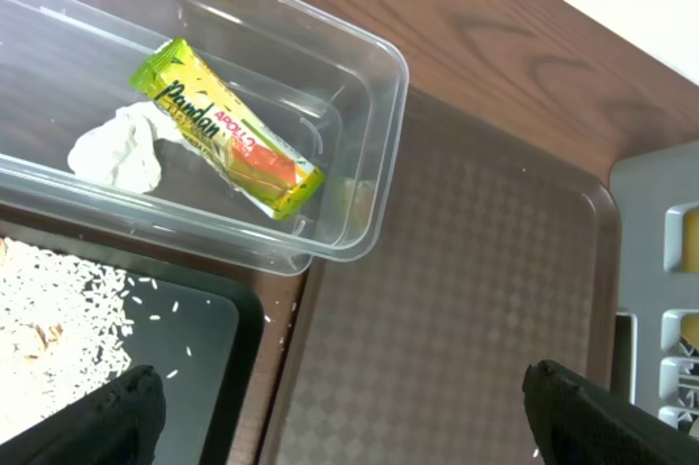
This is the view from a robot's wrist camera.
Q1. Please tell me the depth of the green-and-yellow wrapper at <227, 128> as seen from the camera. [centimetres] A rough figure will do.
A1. 29 cm

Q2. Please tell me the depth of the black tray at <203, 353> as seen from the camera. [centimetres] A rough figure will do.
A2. 28 cm

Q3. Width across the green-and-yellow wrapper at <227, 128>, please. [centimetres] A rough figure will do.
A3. 4 cm

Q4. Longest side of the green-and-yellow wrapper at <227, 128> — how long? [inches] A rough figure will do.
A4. 5 in

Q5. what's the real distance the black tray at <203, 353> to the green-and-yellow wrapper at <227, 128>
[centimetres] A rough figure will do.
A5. 15 cm

